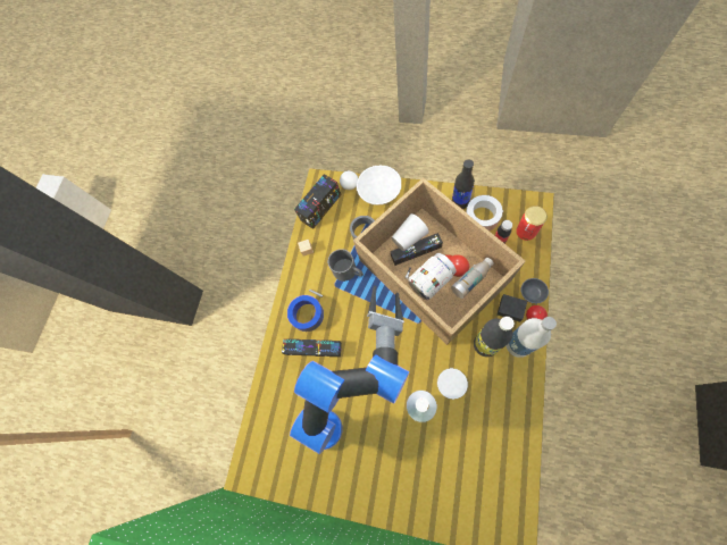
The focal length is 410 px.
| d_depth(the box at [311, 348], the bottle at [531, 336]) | 23cm |
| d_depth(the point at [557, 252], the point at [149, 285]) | 31cm |
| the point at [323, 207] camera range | 143cm |
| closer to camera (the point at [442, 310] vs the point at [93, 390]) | The point at [442, 310] |
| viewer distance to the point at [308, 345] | 128cm |
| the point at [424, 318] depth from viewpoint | 124cm |
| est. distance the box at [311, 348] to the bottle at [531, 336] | 64cm |
